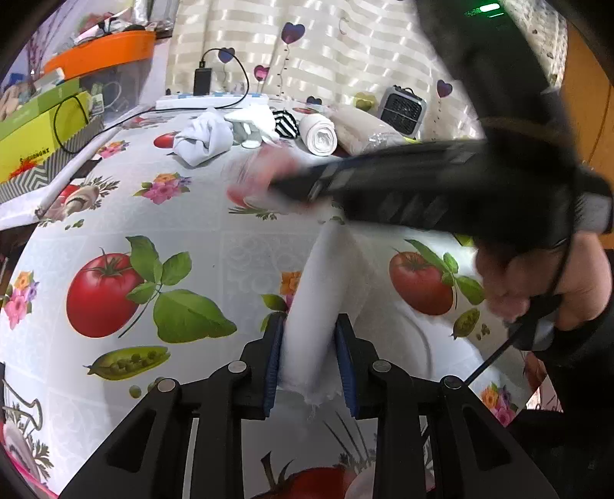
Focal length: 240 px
Pixel (198, 107) and the tomato-print tablecloth at (161, 230) sit about 399 mm from each other.
Pixel (288, 61) and pixel (342, 283) are 617 mm apart.
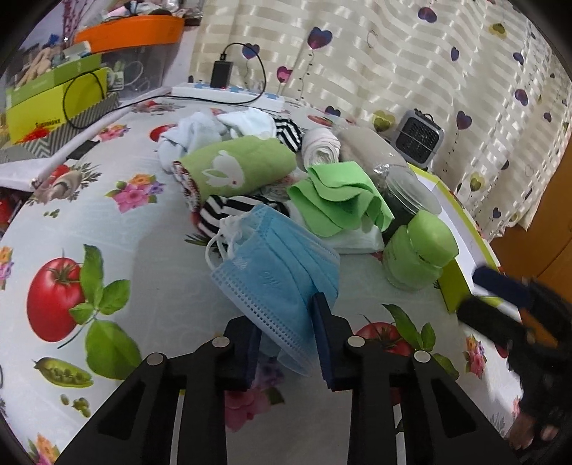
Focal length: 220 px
The white rabbit at (236, 168) and pixel (167, 278) sit about 106 mm from each other.
Pixel (311, 99) and pixel (265, 325) are 607 mm apart.
